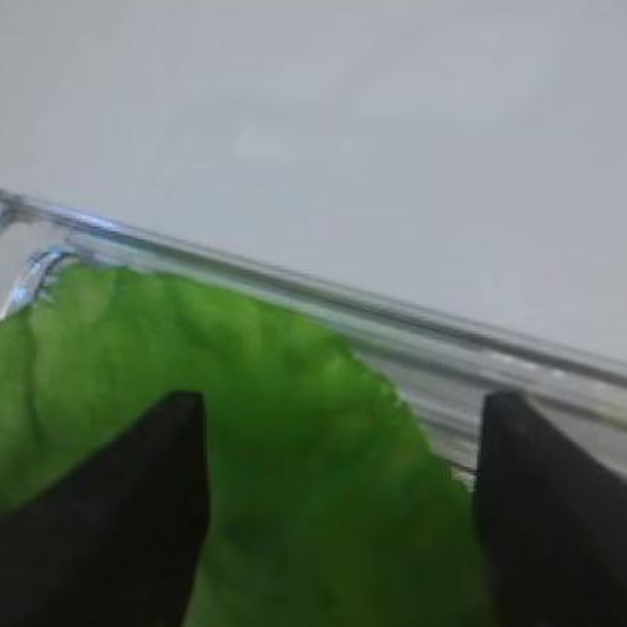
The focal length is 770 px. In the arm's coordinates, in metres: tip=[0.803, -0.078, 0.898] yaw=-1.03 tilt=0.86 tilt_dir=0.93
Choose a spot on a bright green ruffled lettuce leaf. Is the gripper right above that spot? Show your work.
Bright green ruffled lettuce leaf: pixel (342, 577)
Going straight down, the gripper lands at: (370, 463)
Gap right in the image ~ -0.005 m
Gap up in the image ~ -0.018 m
Image right, in the arm's axes = (cos(yaw), sin(yaw)) = (cos(-1.03), sin(-1.03)) = (0.515, -0.857)
Image up, in the arm's axes = (-sin(yaw), cos(yaw)) = (0.857, 0.515)
Move = gap right * image right + gap up * image up = -0.005 * (0.515, -0.857) + (-0.018) * (0.857, 0.515) = (-0.018, -0.005) m
Target = tip + move = (0.803, -0.078) + (-0.018, -0.005) = (0.785, -0.083) m
Length of the move = sqrt((-0.018)**2 + (-0.005)**2) = 0.019 m
Lined up (within 0.02 m)? 0.019 < 0.02, so yes
